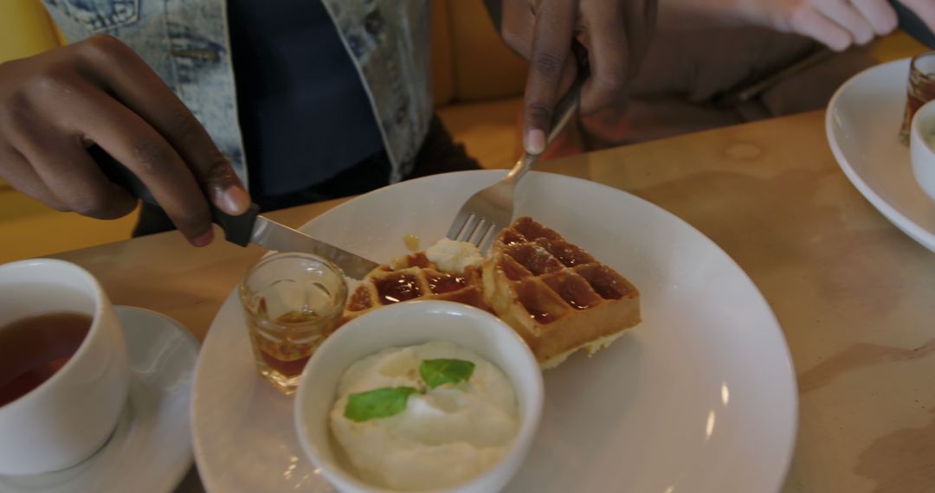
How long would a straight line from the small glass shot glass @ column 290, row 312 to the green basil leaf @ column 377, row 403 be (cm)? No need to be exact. 10
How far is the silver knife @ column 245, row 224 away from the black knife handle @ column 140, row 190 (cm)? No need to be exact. 6
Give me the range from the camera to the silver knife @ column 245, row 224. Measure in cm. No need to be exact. 46
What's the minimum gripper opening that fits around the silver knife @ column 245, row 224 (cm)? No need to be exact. 2
